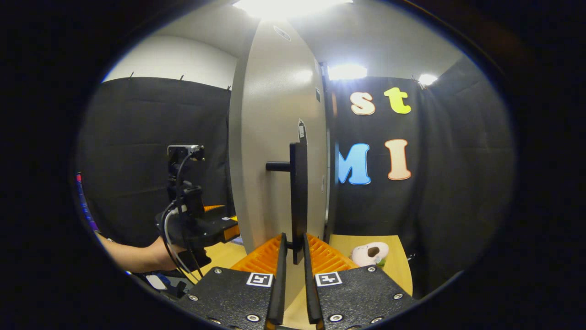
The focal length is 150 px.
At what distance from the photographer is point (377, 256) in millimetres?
420

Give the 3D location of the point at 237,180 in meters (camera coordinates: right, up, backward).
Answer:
(-0.045, -0.011, -0.111)

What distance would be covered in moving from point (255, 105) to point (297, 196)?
0.099m

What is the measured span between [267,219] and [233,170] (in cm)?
6.4

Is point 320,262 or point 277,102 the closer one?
point 320,262

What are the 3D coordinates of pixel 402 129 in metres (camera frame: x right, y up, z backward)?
(0.727, 0.298, -0.757)

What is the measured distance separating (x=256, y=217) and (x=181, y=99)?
1230mm

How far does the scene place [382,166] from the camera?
0.792m

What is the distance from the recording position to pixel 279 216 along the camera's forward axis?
158 millimetres

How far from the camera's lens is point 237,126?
0.348 feet

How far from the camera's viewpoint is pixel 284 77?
16.2 centimetres

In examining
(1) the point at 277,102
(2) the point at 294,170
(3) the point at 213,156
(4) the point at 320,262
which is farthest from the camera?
(3) the point at 213,156

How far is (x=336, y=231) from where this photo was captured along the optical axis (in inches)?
33.90

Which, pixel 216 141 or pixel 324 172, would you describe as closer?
pixel 324 172

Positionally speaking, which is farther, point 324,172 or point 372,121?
point 372,121

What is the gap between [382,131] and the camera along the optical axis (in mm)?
819

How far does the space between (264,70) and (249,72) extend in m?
0.029

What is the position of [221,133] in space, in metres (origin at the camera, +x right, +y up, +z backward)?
(-0.602, 0.334, -1.087)

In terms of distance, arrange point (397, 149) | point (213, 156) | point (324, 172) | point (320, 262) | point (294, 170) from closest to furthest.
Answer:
point (320, 262) < point (294, 170) < point (324, 172) < point (397, 149) < point (213, 156)

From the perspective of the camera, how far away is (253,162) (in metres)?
0.120

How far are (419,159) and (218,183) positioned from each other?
144.0cm

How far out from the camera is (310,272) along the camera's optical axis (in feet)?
0.232

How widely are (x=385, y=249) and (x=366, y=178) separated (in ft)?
1.631
